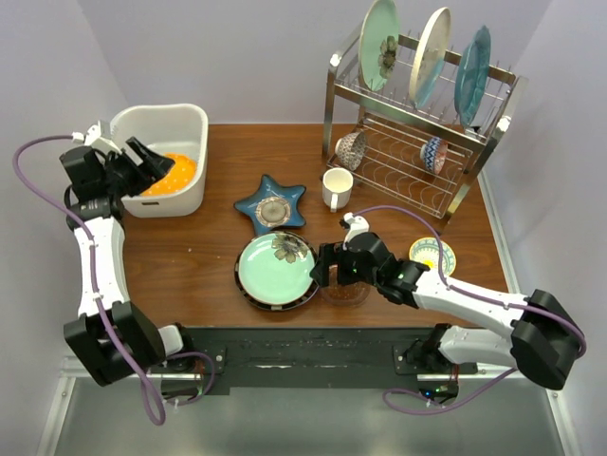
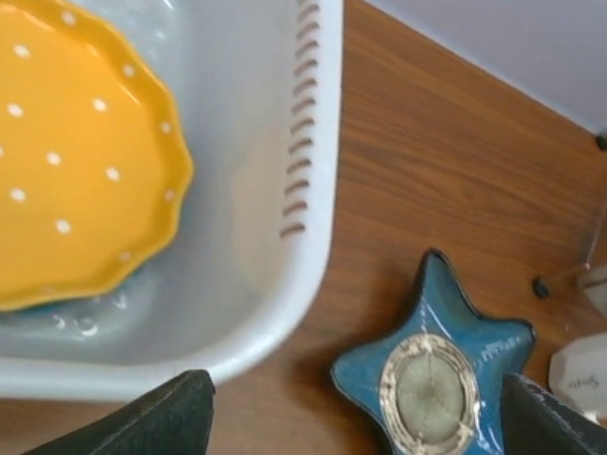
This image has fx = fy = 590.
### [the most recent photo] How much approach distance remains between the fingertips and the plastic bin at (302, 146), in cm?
17.5 cm.

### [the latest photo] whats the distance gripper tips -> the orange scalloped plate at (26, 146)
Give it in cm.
27.9 cm.

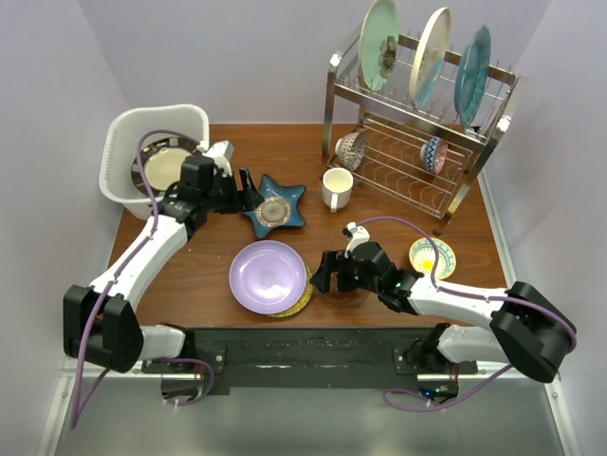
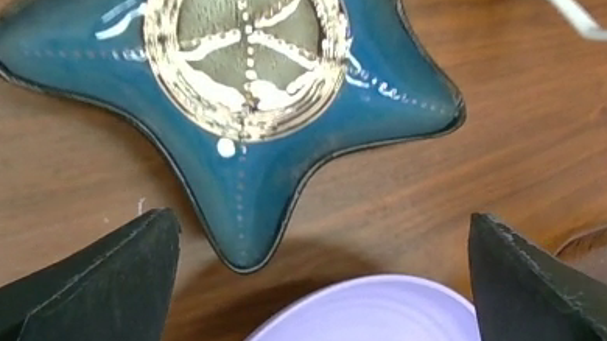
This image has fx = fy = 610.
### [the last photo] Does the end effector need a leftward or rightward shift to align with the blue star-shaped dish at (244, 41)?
Left.

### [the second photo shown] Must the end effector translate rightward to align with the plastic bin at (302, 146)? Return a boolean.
False

